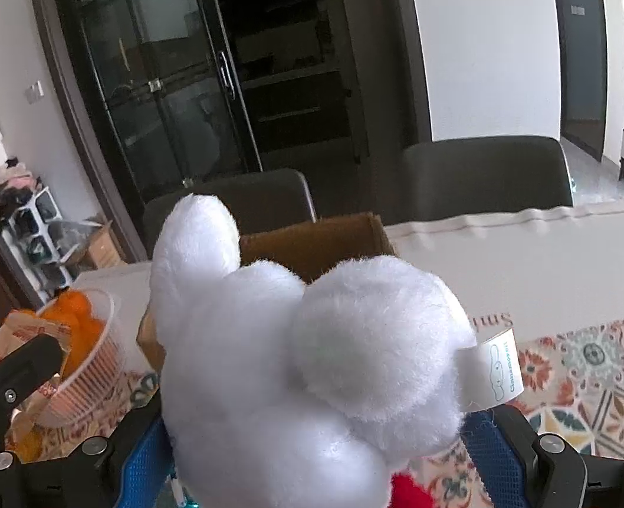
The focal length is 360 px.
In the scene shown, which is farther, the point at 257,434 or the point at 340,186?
the point at 340,186

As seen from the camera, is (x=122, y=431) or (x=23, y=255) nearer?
(x=122, y=431)

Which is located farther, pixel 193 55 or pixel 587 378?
pixel 193 55

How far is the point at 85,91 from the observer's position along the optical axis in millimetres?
1369

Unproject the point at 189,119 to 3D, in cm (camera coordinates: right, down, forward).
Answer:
(-54.4, -60.1, 147.6)

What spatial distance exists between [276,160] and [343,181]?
93.6 cm

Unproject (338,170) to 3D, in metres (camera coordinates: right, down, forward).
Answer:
(0.206, -0.650, 2.777)

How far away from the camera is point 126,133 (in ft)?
4.993

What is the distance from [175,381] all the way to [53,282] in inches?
84.17

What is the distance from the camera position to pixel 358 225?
1.267ft

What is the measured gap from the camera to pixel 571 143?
2.621 m

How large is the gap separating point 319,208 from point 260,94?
1.498m

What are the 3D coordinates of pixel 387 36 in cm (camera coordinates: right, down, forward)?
(30.7, -91.6, 130.9)

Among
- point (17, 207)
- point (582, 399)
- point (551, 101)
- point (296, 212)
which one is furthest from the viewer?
point (17, 207)

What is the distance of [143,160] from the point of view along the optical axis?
1.606m

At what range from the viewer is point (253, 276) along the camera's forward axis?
0.095 metres

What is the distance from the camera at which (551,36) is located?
101.4cm

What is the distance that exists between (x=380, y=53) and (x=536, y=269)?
4.107 ft

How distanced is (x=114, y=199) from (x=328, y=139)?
2150 mm

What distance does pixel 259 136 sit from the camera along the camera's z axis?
10.786ft

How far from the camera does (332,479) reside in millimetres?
67

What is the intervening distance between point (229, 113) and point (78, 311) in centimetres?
115.8

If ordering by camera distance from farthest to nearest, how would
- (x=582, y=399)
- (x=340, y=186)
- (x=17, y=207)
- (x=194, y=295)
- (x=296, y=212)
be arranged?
(x=340, y=186) > (x=17, y=207) > (x=296, y=212) > (x=582, y=399) > (x=194, y=295)
